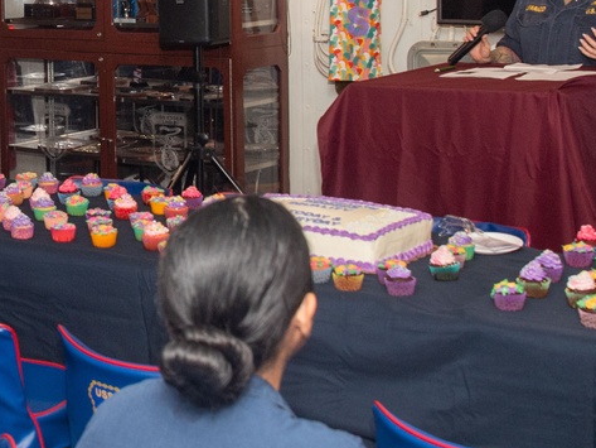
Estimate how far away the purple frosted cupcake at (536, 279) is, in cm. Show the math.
Opposite edges: (526, 264), (545, 297)
Physical size across the line of sight ≈ 8.3 cm
Apparent size = √((545 − 526)² + (297 − 264)²) = 38 px
Focal length ≈ 1210 px
Distance = focal length × physical size / apparent size = 1210 × 8.3 / 38 = 264.3 cm
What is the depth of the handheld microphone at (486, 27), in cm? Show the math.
Opposite edges: (504, 11), (450, 65)
Physical size across the line of sight ≈ 29.9 cm
Apparent size = √((504 − 450)² + (65 − 11)²) = 76 px
Distance = focal length × physical size / apparent size = 1210 × 29.9 / 76 = 476.0 cm
